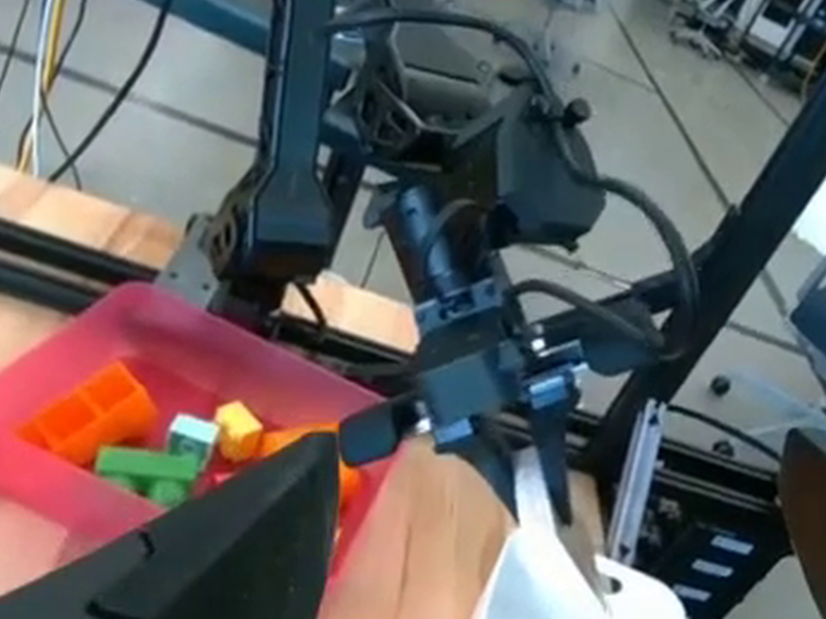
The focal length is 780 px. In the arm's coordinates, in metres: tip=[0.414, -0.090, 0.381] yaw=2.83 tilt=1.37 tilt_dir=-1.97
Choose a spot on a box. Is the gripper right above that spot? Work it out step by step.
Box: pixel (540, 515)
Spot straight below the gripper: below the image
Gap right in the image ≈ 0.112 m
Gap up in the image ≈ 0.233 m
Image right, in the arm's axes = (cos(yaw), sin(yaw)) = (cos(2.83), sin(2.83)) = (-0.952, 0.307)
Image up, in the arm's axes = (-sin(yaw), cos(yaw)) = (-0.307, -0.952)
Move = gap right × image right + gap up × image up = 0.112 × (-0.952, 0.307) + 0.233 × (-0.307, -0.952) = (-0.178, -0.187) m
Goal = tip + move = (0.414, -0.090) + (-0.178, -0.187) = (0.236, -0.277) m
Distance to move = √((-0.178)² + (-0.187)²) = 0.258 m
Lined up (within 0.02 m)? 0.258 ≥ 0.02, so no
